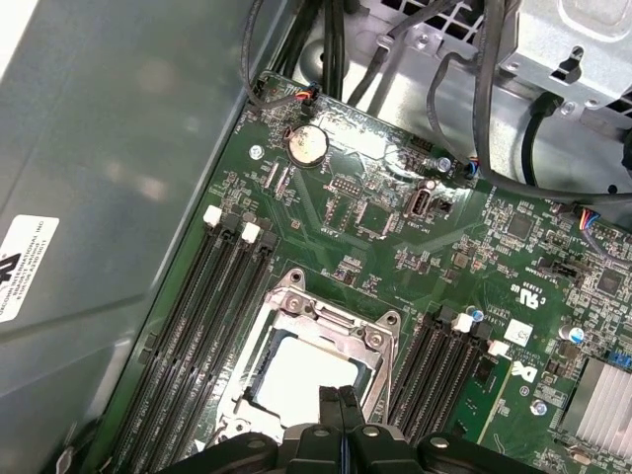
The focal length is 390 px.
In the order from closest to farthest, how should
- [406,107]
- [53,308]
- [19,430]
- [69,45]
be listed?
[69,45] → [53,308] → [19,430] → [406,107]

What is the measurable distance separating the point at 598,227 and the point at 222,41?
0.214 meters

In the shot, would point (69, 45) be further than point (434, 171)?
No

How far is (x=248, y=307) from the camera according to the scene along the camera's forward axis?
0.205 m

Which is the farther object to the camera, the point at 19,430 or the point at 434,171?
the point at 434,171

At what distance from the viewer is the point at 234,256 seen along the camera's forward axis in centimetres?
20.5

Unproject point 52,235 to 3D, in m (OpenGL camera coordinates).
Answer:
(-0.071, 0.002, -0.105)

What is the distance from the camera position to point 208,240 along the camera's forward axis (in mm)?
202

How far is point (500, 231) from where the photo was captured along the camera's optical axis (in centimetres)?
21.1

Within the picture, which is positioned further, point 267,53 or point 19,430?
point 267,53

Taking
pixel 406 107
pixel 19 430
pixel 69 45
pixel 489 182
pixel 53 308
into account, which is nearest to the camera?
pixel 69 45

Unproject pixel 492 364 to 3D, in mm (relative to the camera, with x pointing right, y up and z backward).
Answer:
(86, -60, -189)

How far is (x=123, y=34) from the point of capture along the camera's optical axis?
96 millimetres

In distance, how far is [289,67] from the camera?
0.738 ft

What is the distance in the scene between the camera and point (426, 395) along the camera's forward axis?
0.204 metres

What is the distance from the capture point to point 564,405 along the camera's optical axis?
0.210 m

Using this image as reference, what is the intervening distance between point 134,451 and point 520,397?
8.15 inches

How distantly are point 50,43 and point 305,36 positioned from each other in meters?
0.177

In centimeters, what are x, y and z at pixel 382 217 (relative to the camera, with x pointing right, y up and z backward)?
(3.6, 1.3, -21.0)

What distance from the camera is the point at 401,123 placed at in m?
0.225

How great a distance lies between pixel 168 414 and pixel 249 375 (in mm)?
49

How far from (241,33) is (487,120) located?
0.366 ft

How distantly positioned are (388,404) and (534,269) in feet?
0.352
